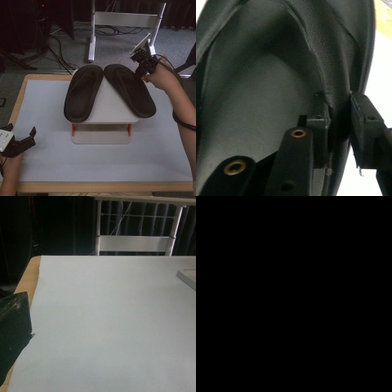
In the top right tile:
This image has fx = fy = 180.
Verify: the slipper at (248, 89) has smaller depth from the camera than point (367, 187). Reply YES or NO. YES
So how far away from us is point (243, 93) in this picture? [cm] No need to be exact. 15
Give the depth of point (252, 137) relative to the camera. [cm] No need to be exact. 15
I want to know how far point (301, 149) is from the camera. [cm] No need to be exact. 6
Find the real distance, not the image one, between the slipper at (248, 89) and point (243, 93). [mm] 5
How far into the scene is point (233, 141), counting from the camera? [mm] 152
